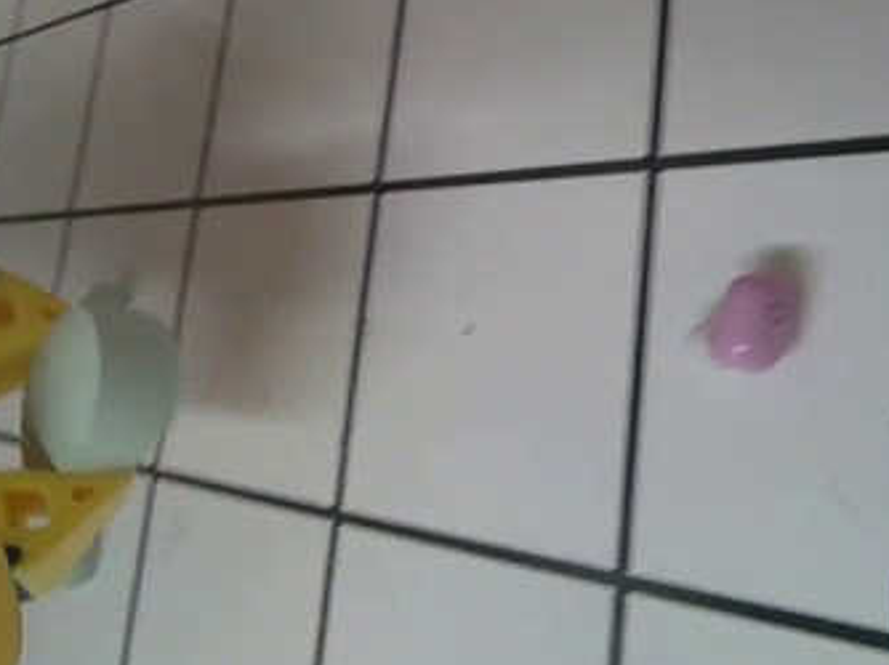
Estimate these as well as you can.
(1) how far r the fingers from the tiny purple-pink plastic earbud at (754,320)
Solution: Roughly 145 millimeters.
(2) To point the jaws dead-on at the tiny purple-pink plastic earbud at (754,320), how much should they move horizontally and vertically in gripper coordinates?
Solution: 65 millimeters to the right / 50 millimeters down.
